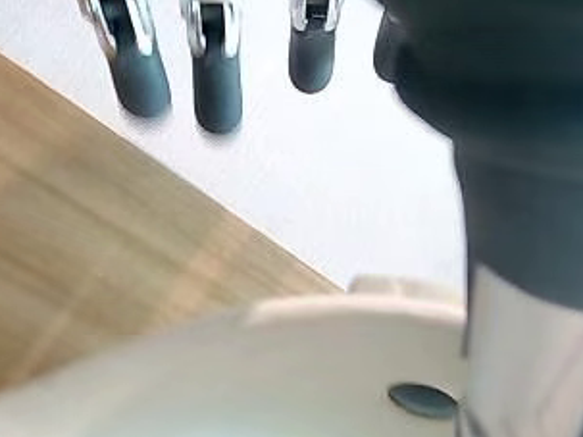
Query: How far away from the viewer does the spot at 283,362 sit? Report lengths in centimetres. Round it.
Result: 10
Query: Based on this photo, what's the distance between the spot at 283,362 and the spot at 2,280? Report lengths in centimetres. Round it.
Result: 6
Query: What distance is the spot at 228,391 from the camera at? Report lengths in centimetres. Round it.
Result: 11
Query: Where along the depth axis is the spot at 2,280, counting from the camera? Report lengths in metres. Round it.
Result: 0.12
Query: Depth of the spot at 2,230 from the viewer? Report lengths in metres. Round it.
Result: 0.12
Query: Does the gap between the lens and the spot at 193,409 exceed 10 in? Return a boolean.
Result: false
